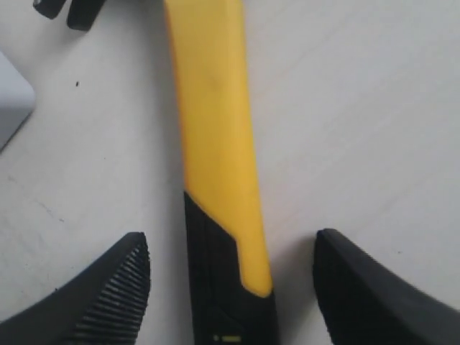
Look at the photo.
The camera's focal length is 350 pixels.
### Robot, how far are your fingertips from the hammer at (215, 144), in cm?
4

